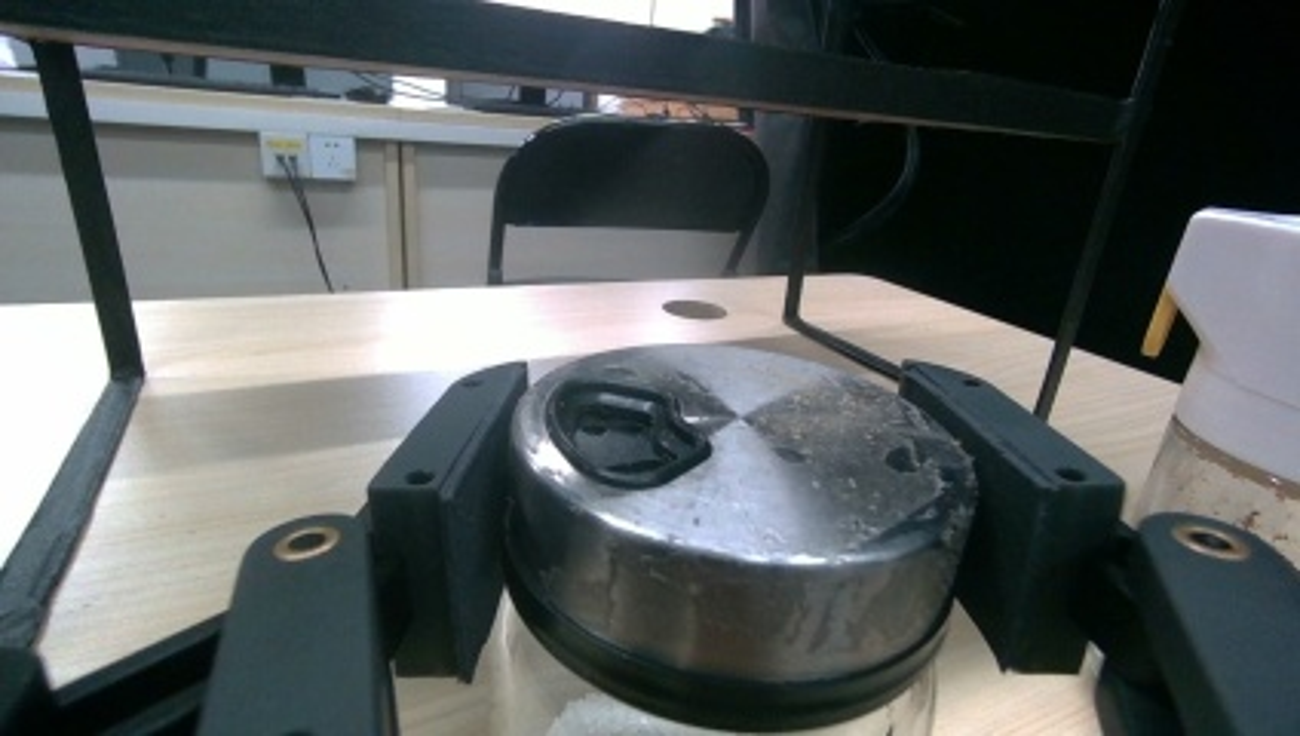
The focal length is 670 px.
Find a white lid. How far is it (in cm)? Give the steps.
Location: (1234, 277)
Edges: (1234, 213), (1234, 455)
Span in the image = 455 - 213 = 242 px
True span: about 6.0 cm
Depth = focal length * true span / span in the image = 670 * 6.0 / 242 = 16.6 cm
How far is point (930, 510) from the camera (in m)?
0.071
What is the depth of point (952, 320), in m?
0.590
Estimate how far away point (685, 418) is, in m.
0.086
